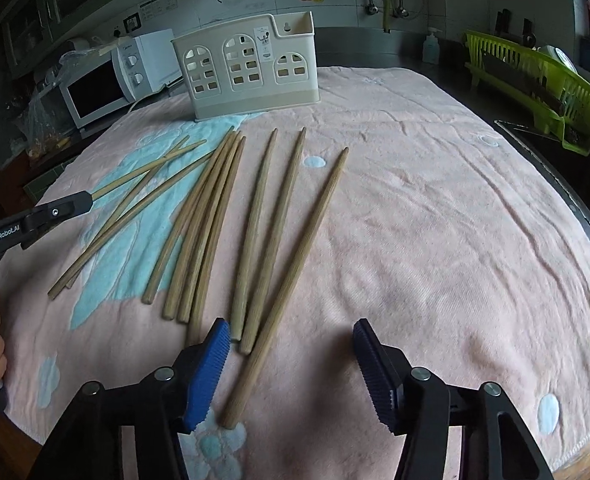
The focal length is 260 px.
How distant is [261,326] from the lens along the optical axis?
0.130 metres

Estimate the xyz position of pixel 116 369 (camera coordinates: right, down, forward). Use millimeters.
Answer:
(-108, 76, 117)

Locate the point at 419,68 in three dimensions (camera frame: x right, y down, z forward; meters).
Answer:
(0.396, -0.553, 0.641)

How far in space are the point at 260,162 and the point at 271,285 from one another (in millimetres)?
140

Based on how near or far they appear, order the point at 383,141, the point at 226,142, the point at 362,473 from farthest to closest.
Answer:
the point at 226,142 → the point at 383,141 → the point at 362,473

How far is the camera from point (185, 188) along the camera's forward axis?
23.1 centimetres

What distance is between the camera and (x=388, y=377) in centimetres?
7.3

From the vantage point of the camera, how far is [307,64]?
29.9 cm

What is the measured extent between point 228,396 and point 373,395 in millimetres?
69

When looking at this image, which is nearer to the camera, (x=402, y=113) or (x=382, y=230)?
(x=382, y=230)

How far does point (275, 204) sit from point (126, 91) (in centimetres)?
90.4

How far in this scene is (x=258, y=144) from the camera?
269 mm

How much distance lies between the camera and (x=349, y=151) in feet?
0.781

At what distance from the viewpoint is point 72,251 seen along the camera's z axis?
19.7 cm

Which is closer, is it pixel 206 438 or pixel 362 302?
pixel 206 438

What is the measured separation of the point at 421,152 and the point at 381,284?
16.5 cm

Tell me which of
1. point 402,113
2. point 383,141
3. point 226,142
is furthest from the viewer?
point 402,113

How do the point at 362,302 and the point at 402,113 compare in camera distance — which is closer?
the point at 362,302

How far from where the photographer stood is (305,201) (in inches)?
7.63

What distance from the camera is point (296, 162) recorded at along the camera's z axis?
0.749 feet

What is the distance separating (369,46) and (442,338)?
119.6cm

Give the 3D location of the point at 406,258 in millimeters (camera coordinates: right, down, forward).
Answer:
(68, 10, 149)

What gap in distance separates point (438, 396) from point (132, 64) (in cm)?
102.8
